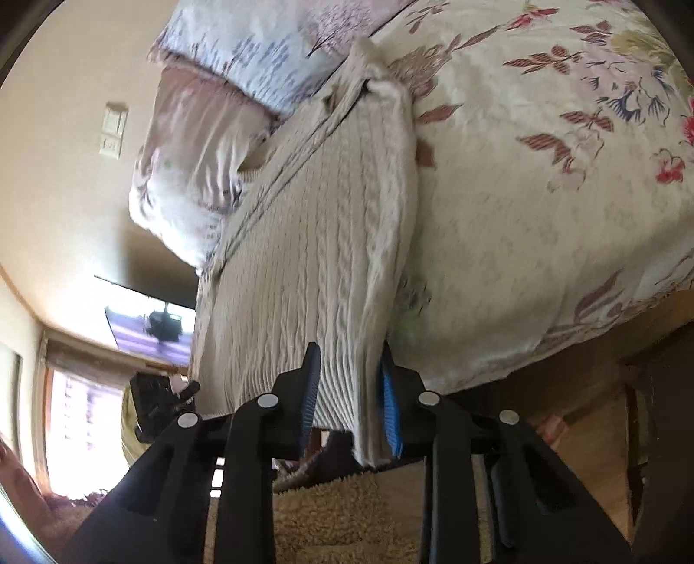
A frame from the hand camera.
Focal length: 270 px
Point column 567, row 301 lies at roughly 73 millimeters from the camera.
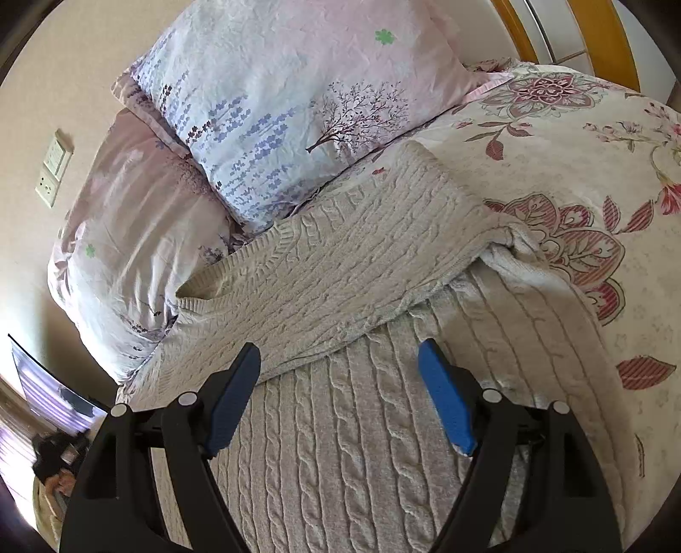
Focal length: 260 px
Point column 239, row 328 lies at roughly 242 millimeters from the camera.
